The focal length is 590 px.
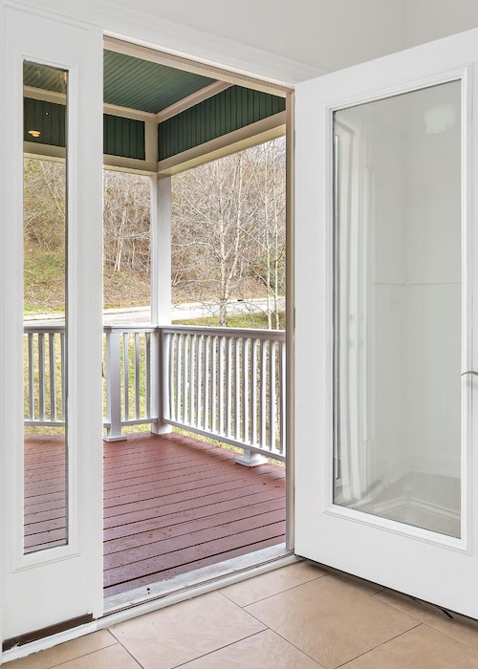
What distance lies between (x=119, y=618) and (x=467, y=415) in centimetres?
145

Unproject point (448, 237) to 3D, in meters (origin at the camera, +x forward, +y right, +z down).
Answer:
(2.21, 0.79, -0.37)

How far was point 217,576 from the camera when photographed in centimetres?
251

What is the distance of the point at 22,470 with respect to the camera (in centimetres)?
199

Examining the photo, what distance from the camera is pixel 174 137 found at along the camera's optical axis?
5.35 metres

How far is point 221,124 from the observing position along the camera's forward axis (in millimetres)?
4680

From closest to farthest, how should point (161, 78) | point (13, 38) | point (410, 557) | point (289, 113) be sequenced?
1. point (13, 38)
2. point (410, 557)
3. point (289, 113)
4. point (161, 78)

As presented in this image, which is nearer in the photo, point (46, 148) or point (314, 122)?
point (46, 148)

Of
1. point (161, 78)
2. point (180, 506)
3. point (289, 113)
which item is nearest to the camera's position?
point (289, 113)

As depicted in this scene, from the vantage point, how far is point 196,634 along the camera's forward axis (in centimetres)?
211

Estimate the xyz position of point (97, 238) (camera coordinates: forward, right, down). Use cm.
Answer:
(211, -51, -34)

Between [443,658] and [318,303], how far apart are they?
136 cm

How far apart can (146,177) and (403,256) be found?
13.9 feet

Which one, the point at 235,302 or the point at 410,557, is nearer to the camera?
the point at 410,557

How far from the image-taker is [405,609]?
226 centimetres

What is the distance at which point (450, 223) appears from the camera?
2.20 meters

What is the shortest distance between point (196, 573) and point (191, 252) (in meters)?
4.30

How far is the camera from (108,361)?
515cm

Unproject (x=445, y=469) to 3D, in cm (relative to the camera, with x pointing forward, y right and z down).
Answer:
(227, 79, 51)

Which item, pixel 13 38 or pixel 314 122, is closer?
pixel 13 38

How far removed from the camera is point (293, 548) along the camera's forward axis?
8.87 ft

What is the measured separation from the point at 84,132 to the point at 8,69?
0.99ft

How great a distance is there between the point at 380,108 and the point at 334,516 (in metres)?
1.70
